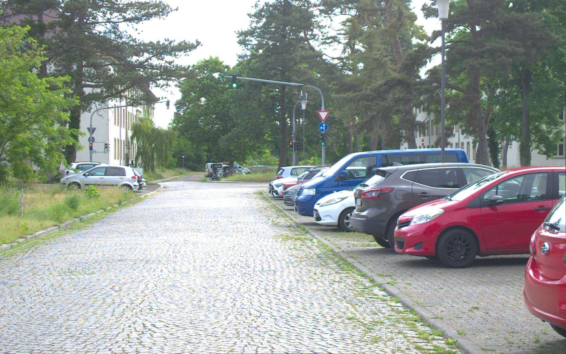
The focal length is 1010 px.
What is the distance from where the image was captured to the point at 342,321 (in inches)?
393

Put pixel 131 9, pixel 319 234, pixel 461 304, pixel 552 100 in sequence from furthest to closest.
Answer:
pixel 131 9
pixel 552 100
pixel 319 234
pixel 461 304

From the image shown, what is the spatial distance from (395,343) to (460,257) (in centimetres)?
632

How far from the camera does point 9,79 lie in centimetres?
4527

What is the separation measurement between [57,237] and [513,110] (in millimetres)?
45596

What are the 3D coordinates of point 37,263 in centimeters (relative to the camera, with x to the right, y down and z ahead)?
(-379, 139, 1571)

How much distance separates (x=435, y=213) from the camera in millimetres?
15259

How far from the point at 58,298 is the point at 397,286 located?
432 centimetres

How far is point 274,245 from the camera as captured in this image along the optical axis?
62.5ft

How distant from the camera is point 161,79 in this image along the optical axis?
223ft

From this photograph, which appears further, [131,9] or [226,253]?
[131,9]

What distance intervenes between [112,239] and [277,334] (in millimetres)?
12130

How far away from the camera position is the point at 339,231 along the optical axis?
24.3m

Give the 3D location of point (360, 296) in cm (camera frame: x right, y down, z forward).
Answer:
(96, 147, 1223)

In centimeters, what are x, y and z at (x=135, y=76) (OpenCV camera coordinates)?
(-952, -629, 6589)

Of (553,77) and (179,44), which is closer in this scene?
(553,77)

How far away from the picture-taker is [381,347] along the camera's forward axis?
8736 millimetres

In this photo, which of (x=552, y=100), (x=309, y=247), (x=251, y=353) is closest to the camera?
(x=251, y=353)

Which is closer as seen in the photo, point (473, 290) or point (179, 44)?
point (473, 290)

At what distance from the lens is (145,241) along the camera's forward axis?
64.2ft

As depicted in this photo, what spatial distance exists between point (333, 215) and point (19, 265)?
10043 mm

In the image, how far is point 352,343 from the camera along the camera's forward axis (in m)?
8.84

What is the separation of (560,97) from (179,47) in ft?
85.7
